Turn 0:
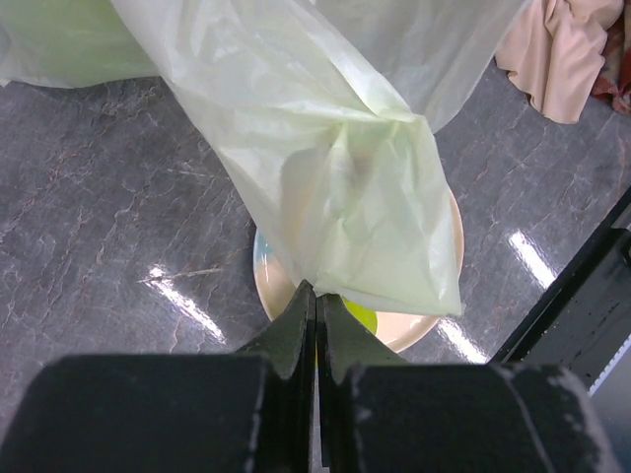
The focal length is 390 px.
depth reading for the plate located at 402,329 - 38 cm
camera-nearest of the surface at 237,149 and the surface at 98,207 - the surface at 237,149
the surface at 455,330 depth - 41 cm
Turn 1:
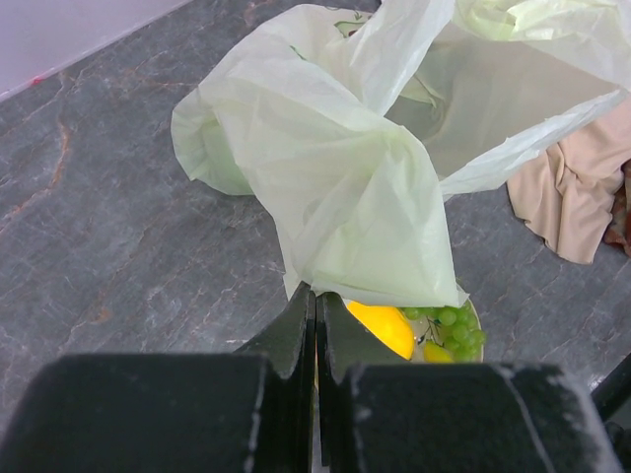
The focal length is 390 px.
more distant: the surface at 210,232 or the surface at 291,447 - the surface at 210,232
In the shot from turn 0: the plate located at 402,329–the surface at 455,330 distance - 7 cm
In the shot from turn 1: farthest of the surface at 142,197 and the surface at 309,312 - the surface at 142,197
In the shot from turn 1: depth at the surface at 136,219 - 44 cm
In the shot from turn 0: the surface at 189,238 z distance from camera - 32 cm
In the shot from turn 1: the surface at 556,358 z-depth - 48 cm
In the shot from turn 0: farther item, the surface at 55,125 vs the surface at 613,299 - the surface at 613,299
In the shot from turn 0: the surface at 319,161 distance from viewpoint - 15 cm
